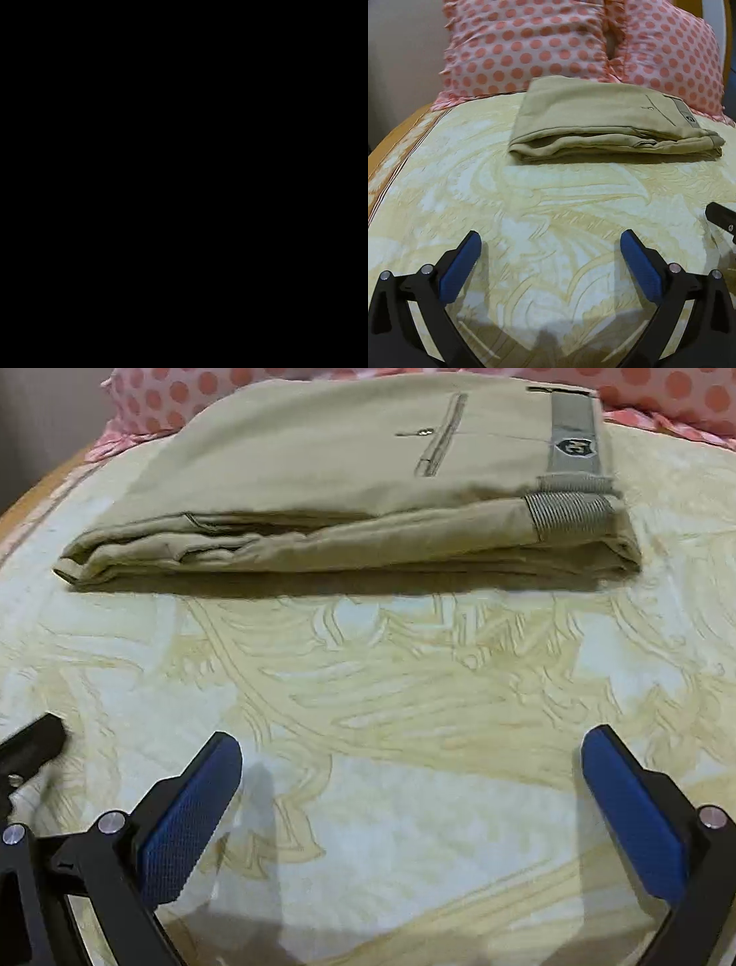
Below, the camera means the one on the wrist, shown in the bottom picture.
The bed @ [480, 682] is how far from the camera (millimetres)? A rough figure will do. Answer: The camera is 131 mm from the bed @ [480, 682].
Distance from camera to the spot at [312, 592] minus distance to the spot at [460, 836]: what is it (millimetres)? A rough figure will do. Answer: That's about 69 mm.
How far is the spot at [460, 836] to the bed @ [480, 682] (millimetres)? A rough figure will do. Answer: Roughly 51 mm.
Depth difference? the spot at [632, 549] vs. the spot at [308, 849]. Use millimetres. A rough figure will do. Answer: The gap is 30 mm.
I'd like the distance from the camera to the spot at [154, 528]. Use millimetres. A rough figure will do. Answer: It's roughly 177 mm from the lens.
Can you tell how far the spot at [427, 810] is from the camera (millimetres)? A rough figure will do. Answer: Depth: 109 mm.
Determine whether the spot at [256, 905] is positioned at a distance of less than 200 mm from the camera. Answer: yes
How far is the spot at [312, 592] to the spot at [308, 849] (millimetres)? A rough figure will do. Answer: Roughly 104 mm.
